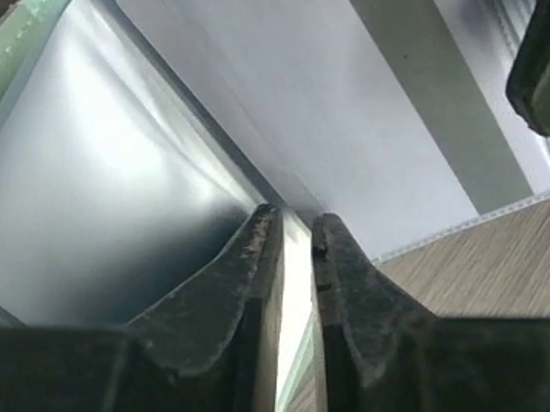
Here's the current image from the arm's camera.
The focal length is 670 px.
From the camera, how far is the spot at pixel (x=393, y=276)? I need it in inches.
Approx. 7.5 in.
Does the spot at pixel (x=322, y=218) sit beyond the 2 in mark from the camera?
Yes.
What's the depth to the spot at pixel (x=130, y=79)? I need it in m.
Approx. 0.121 m.
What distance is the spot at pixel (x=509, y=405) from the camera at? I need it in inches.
Approx. 1.3 in.
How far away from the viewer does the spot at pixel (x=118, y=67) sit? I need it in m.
Approx. 0.119 m.
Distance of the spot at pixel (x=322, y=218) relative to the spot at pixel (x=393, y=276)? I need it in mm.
Approx. 61 mm.
